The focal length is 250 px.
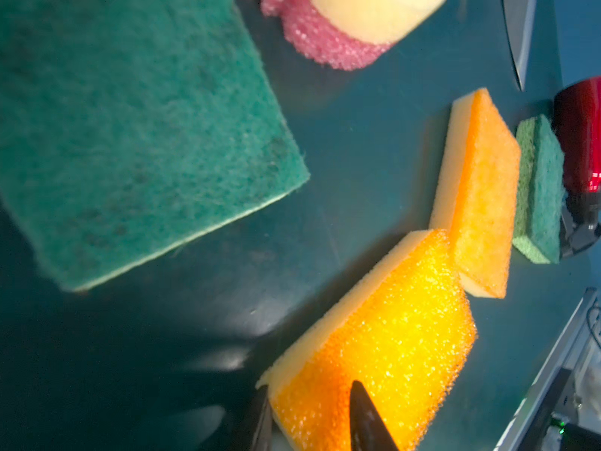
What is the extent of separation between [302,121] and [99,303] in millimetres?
96

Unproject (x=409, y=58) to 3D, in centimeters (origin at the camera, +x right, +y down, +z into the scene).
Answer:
(6.9, -9.6, 16.5)

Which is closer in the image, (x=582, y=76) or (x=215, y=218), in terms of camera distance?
(x=215, y=218)

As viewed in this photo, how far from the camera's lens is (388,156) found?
0.15 meters

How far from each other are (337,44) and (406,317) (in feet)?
0.36

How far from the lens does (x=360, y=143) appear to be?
135 mm

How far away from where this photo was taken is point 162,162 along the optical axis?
0.07 m

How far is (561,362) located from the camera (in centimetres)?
28.1

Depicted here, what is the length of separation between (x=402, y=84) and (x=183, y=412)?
186 millimetres

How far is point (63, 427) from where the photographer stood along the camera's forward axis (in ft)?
0.21

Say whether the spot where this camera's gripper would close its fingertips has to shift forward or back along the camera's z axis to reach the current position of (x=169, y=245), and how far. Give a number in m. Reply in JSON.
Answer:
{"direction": "back", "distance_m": 0.023}

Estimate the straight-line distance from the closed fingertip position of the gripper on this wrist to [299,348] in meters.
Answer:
0.02

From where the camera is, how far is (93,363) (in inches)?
2.76

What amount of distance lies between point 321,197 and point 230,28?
64 millimetres

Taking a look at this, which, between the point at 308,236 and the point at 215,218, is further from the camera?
the point at 308,236

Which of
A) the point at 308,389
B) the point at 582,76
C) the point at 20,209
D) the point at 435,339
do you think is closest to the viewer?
the point at 20,209

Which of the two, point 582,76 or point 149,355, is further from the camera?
point 582,76

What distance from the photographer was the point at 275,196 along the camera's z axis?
82 mm

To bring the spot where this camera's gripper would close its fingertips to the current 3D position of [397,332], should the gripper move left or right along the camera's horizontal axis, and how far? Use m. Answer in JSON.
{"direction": "right", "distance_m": 0.038}

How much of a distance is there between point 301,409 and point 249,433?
1.7 cm

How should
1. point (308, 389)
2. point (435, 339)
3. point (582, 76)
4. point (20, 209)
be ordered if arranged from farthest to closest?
point (582, 76) > point (435, 339) > point (308, 389) > point (20, 209)

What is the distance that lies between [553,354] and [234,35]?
41.9 centimetres

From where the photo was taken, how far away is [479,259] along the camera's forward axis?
0.15 m

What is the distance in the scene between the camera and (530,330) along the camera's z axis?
0.787ft

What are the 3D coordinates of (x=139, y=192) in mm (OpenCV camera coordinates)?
(-39, -7, 64)

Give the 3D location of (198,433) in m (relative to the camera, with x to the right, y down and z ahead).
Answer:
(-0.035, 0.066, 0.081)

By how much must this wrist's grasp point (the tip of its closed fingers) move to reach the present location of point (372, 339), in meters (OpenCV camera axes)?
(0.025, -0.019, 0.004)
